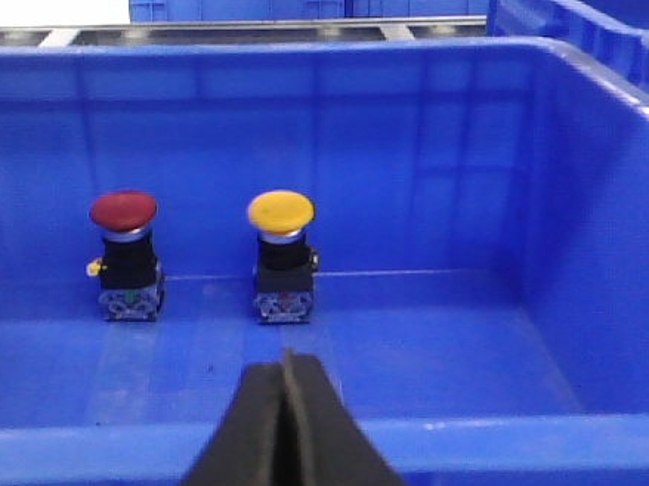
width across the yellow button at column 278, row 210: 3.7 centimetres
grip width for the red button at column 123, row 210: 3.6 centimetres
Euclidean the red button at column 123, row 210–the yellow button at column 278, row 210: 8.7 centimetres
